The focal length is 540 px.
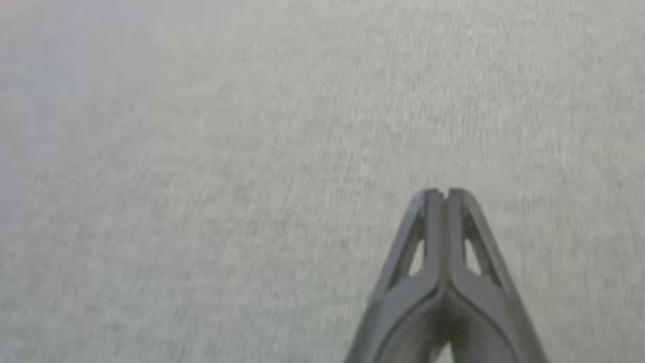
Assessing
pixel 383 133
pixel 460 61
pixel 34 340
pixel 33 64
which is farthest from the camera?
pixel 33 64

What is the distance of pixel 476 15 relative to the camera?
0.259 metres

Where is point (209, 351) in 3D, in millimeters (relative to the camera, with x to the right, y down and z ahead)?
(-29, 45, 152)

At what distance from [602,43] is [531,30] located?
34 millimetres

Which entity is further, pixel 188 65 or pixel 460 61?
pixel 188 65

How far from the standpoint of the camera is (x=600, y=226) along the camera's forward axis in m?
0.154

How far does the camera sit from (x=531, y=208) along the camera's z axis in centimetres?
16.3

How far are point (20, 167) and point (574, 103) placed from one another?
8.26 inches

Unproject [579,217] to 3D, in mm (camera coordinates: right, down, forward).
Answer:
(81, 12, 158)

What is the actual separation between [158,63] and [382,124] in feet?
0.389

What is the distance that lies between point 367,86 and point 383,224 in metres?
0.076

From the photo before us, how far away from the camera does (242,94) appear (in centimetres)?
23.3

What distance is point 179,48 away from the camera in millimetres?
272

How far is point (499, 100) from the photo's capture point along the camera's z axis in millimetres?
203

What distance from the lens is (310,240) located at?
17.1cm

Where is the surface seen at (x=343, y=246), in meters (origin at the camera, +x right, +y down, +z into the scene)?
(0.007, 0.020, 0.167)

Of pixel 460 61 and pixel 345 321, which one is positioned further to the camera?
pixel 460 61

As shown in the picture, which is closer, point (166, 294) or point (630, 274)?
point (630, 274)

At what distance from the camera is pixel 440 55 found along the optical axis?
0.765ft

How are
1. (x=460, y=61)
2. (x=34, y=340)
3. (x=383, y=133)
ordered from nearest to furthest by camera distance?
(x=34, y=340)
(x=383, y=133)
(x=460, y=61)

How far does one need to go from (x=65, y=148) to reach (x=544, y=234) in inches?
7.05

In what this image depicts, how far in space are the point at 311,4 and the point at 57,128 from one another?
133 mm

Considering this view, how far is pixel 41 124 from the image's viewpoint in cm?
24.1
